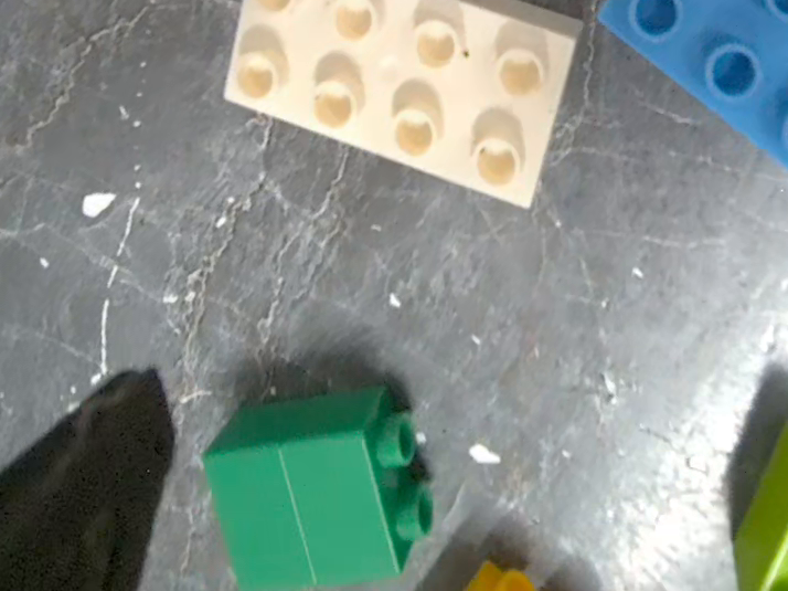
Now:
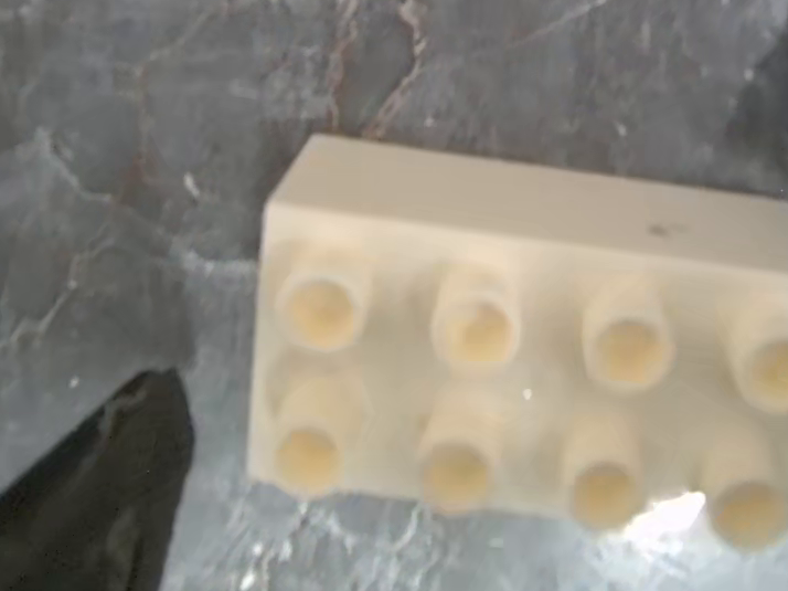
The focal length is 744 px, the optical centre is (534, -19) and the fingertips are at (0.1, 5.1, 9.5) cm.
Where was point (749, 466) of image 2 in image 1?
[503, 139]
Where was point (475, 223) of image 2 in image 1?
out of view
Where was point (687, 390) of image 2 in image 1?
[469, 83]
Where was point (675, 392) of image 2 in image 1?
[463, 83]
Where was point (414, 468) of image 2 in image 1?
[313, 106]
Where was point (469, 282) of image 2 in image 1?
out of view
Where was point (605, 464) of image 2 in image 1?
[417, 120]
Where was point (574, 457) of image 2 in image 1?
[400, 113]
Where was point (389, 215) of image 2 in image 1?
out of view
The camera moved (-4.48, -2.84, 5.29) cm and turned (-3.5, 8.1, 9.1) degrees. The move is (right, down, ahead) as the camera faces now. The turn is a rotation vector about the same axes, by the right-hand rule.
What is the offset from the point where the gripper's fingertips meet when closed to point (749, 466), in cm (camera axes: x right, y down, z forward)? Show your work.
In image 1: (503, 139)
Lens distortion: small
Without the rotation = (503, 139) rotated by (3.5, -8.1, -9.1) degrees = (420, 105)
Parallax in y = 105 − 466 = -361 px
Pixels from centre = 105 − (-19) = 124 px
Depth = (focal length × move down − pixels from centre × move ahead) ÷ parallax = (744 × (-2.84) − 124 × 5.29) ÷ (-361) = (-2112.96 − 655.96) ÷ (-361) = -2768.92 ÷ (-361) = 7.7 cm
Right of the camera ≈ 2.2 cm
Down from the camera ≈ 4.7 cm
From the fingertips = (right, down, depth) − fingertips = (2.2, 4.7, 7.7) − (0.1, 5.1, 9.5) = (2.1, -0.4, -1.8) cm
Between the fingers? maybe
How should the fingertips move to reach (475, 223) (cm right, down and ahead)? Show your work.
In image 1: out of view, so can't triangulate
Estimated depth ≈ 8.0 cm
Right of the camera ≈ -0.6 cm
Down from the camera ≈ 2.4 cm
From the fingertips = (right, down, depth) − fingertips = (-0.6, 2.4, 8.0) − (0.1, 5.1, 9.5) = (-0.7, -2.7, -1.5) cm
Between the fingers? no
